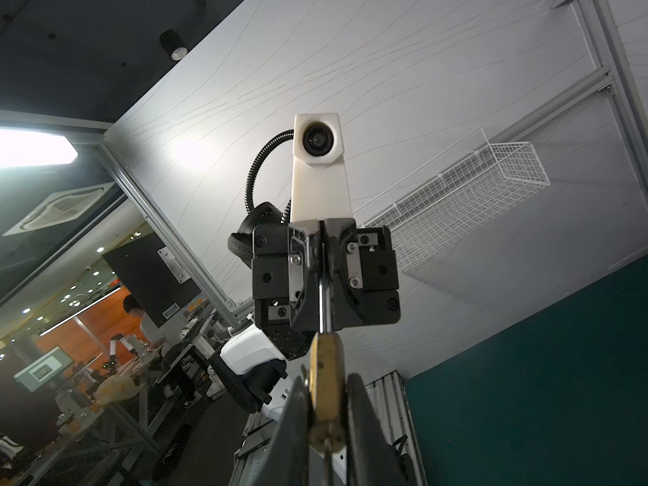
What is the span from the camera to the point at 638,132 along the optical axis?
1.834 feet

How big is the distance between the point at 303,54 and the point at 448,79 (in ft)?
1.060

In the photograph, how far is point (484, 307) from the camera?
71.7cm

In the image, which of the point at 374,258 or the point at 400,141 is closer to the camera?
the point at 374,258

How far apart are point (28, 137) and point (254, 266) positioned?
0.604 metres

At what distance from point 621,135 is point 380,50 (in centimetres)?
56.0

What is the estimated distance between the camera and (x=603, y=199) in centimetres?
62.2

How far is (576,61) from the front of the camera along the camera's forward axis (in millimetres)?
553

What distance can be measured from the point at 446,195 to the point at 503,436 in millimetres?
460

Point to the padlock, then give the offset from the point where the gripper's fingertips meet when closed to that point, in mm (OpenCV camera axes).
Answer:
(326, 378), offset (0, -11, -15)

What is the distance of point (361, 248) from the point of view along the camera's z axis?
0.205 metres

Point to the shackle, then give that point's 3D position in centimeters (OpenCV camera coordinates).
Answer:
(321,303), at (-0.1, 2.5, 12.3)

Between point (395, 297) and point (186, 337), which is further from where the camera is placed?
point (186, 337)

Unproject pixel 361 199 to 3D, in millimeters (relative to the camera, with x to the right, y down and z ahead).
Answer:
(96, -100, 671)

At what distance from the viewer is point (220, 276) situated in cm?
76.0

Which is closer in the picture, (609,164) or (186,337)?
(609,164)

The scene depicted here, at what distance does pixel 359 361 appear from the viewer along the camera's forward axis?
0.794m

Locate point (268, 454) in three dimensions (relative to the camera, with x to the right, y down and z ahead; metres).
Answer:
(-0.013, 0.048, 0.068)

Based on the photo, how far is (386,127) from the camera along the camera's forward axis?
0.622 meters
